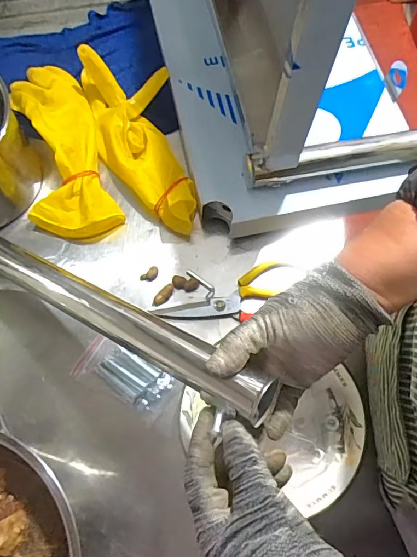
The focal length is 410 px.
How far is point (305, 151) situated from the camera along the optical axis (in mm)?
464

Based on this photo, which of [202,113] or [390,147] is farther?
[202,113]

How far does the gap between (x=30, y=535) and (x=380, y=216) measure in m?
0.425

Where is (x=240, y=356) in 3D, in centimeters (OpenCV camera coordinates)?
(2.3, 5.5, 29.3)

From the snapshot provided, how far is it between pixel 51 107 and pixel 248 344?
420mm

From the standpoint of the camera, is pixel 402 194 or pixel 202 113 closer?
pixel 402 194

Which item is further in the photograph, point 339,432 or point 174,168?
point 174,168

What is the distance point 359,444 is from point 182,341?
0.677 ft

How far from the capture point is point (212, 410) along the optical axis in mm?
311

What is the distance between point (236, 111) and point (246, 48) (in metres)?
0.128

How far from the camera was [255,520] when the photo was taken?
0.252 m

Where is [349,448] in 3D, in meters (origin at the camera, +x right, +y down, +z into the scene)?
(0.137, 0.164, 0.401)

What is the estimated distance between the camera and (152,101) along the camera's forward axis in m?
0.558

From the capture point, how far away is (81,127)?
1.740 ft

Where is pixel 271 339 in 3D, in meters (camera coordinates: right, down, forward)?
(0.046, 0.044, 0.299)

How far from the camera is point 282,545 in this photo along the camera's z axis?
0.241 meters

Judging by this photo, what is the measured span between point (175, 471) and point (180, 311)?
0.546 ft

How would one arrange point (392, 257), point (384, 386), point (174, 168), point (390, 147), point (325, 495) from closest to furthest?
1. point (392, 257)
2. point (384, 386)
3. point (325, 495)
4. point (390, 147)
5. point (174, 168)

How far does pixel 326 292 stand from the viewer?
303mm

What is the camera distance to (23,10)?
0.686m

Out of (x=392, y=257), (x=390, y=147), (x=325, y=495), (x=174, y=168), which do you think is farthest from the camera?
(x=174, y=168)

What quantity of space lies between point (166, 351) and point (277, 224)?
0.756 feet

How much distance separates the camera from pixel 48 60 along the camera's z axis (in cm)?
61.8
